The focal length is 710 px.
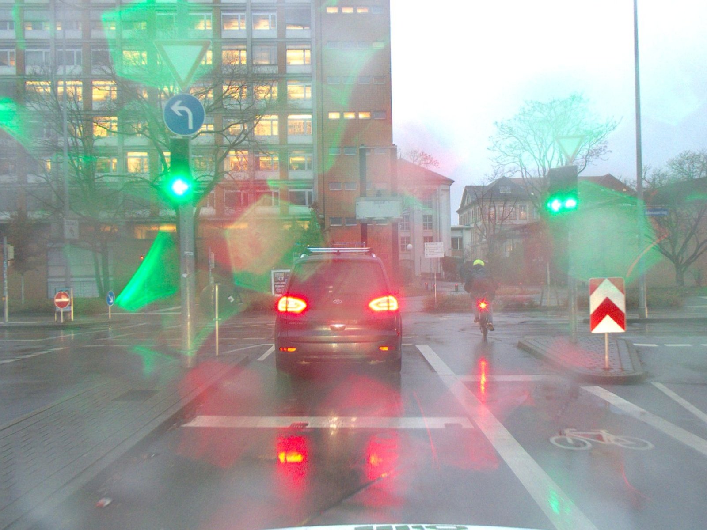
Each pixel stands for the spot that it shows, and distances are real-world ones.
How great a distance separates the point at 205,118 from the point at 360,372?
415 centimetres

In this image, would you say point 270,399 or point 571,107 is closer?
point 270,399

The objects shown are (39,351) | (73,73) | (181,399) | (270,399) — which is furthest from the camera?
(39,351)

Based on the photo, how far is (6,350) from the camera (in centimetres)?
2566

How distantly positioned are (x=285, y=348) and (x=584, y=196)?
15.6 feet

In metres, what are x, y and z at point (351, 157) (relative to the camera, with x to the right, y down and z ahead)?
(-0.15, -10.90, 76.20)

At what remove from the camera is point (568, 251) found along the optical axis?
1027cm

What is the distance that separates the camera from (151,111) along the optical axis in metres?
10.3

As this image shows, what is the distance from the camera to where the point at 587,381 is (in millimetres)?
10100

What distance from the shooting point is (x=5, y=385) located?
25.2 metres

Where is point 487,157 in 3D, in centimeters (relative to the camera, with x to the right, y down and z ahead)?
(255, -195, 1352)

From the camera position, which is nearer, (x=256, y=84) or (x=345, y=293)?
(x=345, y=293)

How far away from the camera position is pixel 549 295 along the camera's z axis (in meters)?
10.3

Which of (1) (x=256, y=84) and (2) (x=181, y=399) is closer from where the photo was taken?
(2) (x=181, y=399)

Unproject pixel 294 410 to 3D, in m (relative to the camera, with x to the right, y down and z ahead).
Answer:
(-0.78, 1.84, 9.52)

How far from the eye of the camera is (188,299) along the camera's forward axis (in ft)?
161

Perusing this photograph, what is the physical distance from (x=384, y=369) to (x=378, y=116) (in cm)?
7051

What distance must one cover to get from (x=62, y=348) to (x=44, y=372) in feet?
3.28

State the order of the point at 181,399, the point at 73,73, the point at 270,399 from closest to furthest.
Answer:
the point at 181,399, the point at 270,399, the point at 73,73

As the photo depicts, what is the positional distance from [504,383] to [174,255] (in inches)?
2184

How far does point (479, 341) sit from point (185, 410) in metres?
4.78

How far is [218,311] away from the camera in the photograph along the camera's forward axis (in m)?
11.4

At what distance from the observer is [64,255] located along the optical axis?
2648cm
